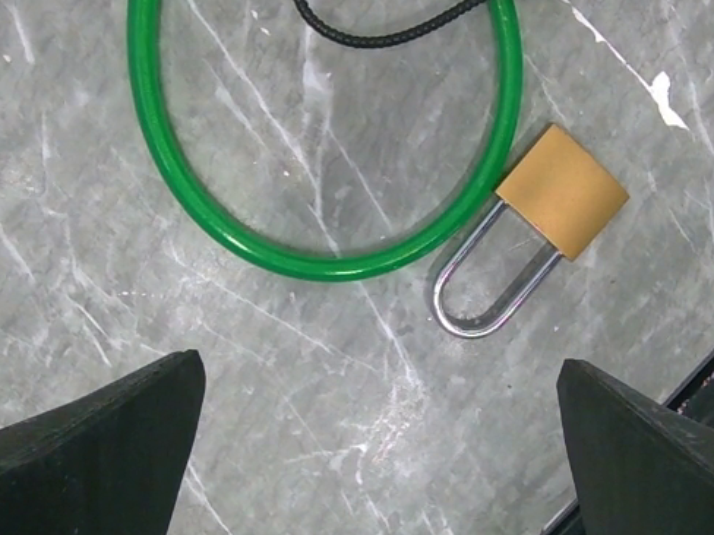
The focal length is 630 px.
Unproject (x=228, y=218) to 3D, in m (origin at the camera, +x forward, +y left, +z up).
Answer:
(0.319, 0.062, 0.024)

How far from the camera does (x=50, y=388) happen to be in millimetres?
336

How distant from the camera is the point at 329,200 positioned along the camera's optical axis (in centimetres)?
32.4

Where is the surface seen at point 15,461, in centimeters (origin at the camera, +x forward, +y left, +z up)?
(8.5, 4.5, -2.5)

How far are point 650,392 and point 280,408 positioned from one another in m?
0.21

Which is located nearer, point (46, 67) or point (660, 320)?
point (46, 67)

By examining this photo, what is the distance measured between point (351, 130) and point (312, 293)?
8.5 cm

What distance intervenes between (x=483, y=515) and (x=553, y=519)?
0.141 ft

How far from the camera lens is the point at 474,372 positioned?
13.44 inches

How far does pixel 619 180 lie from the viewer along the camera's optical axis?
32.6cm

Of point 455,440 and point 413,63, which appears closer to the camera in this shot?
point 413,63

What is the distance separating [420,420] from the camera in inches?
13.59

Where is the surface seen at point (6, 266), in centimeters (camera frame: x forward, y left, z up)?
(32.5, 17.2, 0.0)

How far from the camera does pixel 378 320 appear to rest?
13.19 inches

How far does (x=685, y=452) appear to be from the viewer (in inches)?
3.32

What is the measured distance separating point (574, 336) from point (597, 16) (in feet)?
0.55

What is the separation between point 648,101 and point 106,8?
0.27 m

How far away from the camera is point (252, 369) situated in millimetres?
337

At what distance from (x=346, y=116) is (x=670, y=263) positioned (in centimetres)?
19.3

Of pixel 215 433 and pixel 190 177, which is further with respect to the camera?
pixel 215 433

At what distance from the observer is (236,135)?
31.7 centimetres
